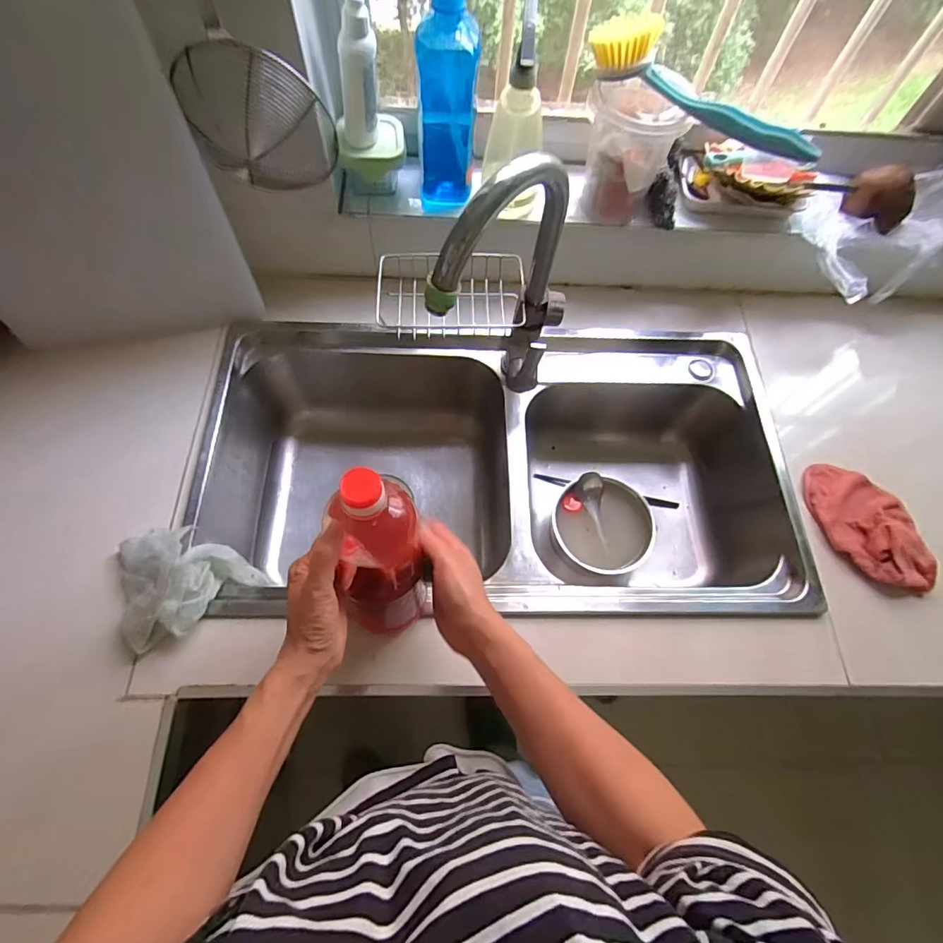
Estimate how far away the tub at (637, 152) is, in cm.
64.0
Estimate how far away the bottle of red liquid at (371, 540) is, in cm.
45.8
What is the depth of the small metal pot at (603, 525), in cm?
77.4
